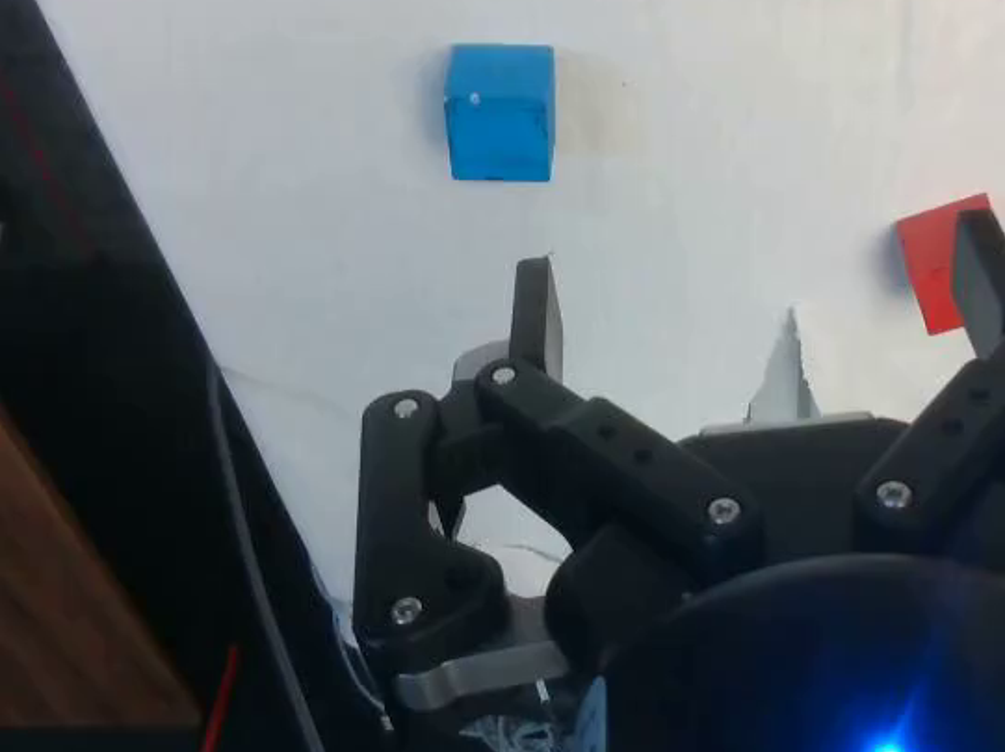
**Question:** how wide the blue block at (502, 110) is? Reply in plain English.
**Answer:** Probably around 53 millimetres.

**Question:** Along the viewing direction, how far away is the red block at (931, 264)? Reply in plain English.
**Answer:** About 621 millimetres.

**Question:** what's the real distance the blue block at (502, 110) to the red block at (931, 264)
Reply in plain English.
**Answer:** Just about 250 millimetres.

